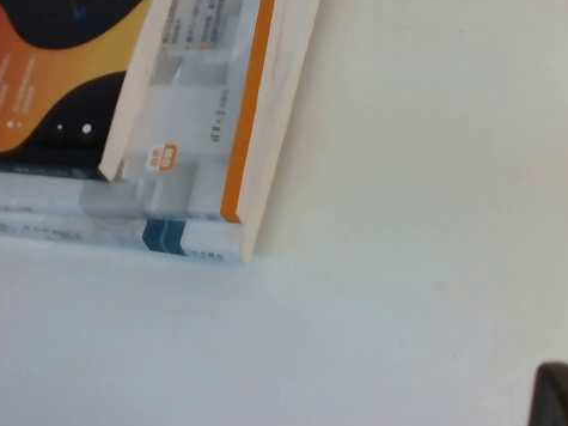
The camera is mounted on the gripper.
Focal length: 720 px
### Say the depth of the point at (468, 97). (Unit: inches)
It's about 14.8 inches away.

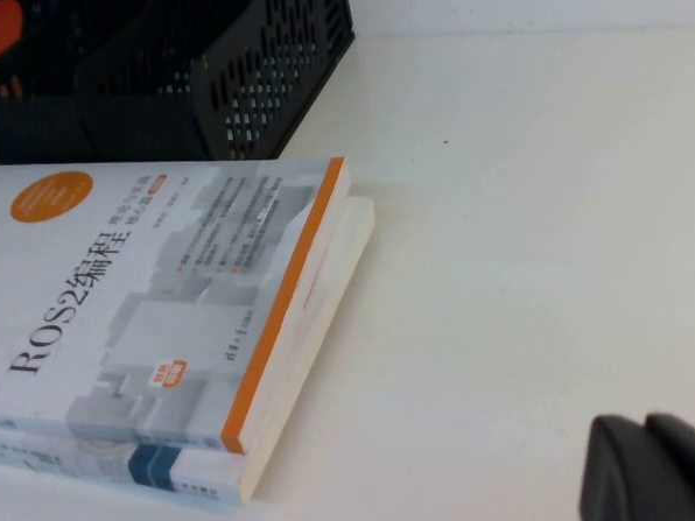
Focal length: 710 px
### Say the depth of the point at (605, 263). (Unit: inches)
It's about 14.6 inches away.

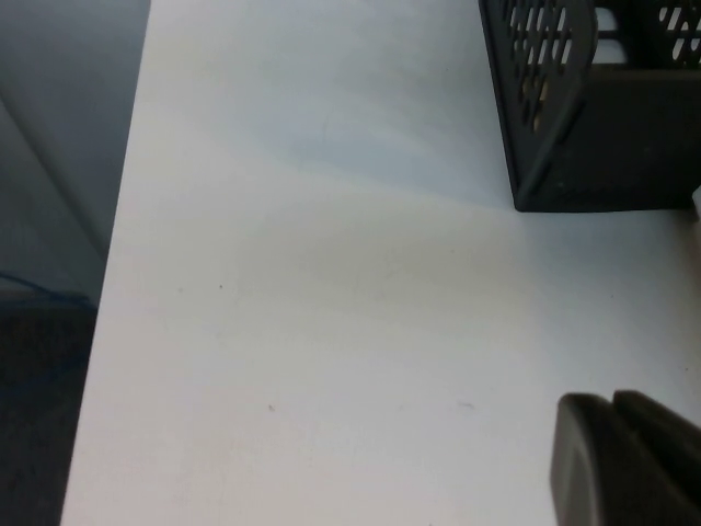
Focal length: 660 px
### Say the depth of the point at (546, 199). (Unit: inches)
It's about 13.2 inches away.

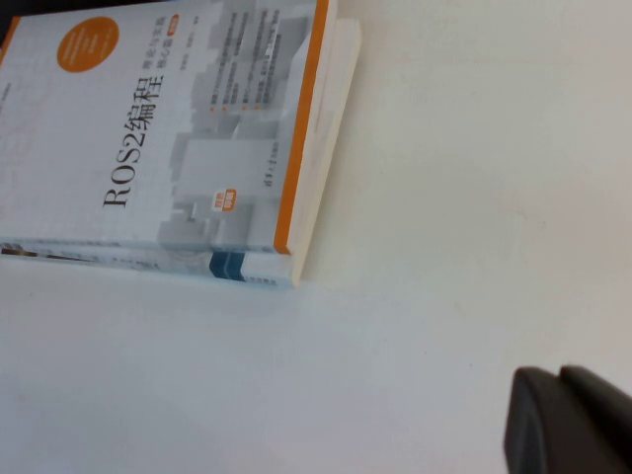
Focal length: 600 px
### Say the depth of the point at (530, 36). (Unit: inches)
It's about 15.4 inches away.

